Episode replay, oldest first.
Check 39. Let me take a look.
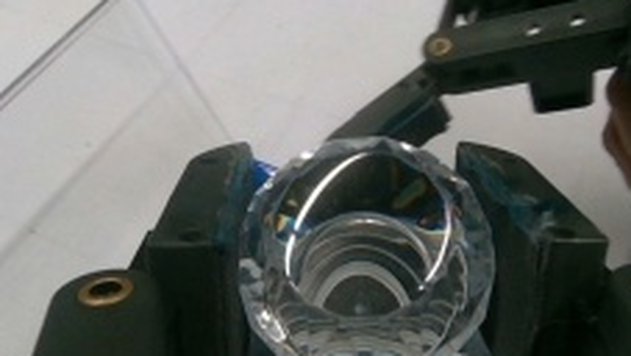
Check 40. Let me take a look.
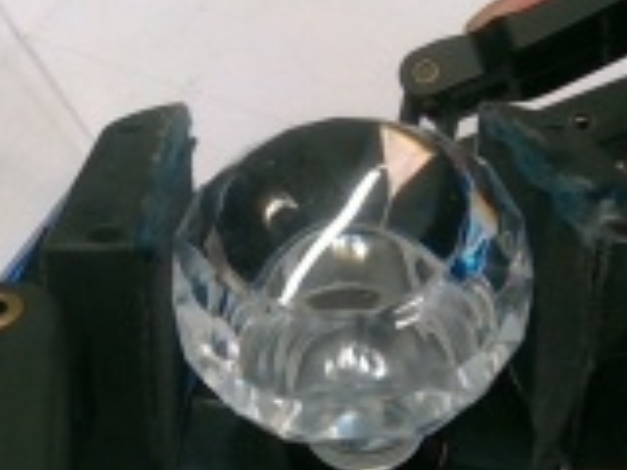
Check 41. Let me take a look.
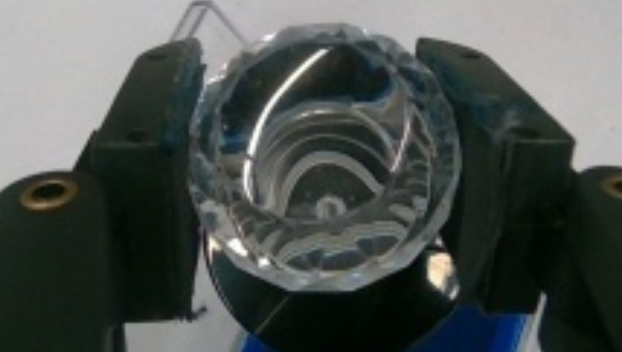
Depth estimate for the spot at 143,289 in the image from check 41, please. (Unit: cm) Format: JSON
{"result_cm": 8.7}
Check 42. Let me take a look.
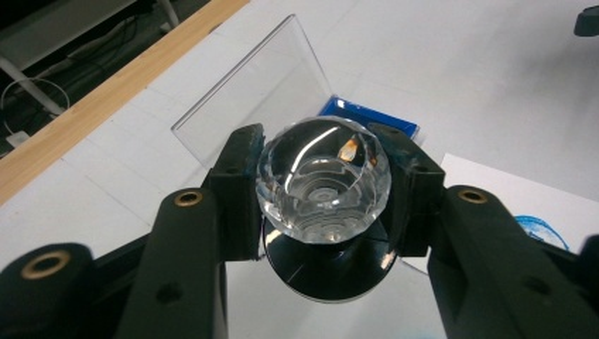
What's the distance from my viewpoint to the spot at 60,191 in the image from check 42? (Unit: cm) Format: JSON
{"result_cm": 29.7}
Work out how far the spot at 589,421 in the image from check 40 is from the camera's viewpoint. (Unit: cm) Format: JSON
{"result_cm": 8.9}
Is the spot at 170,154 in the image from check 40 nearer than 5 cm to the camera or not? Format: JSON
{"result": false}
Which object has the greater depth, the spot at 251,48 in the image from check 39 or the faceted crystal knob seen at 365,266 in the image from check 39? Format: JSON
{"result": "spot at 251,48 in the image from check 39"}
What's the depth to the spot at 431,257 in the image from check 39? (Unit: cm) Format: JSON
{"result_cm": 9.6}
